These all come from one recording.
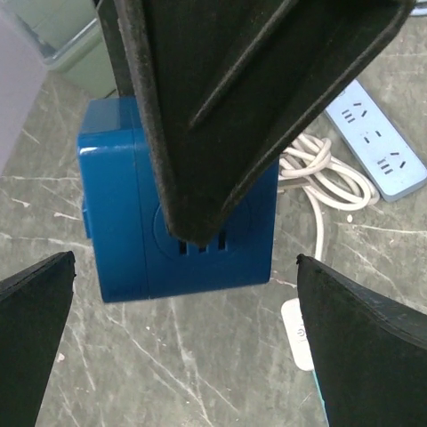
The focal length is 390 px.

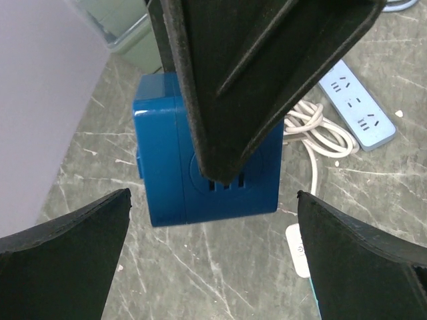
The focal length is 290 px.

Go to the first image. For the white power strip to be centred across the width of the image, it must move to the left.
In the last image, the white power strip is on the right.
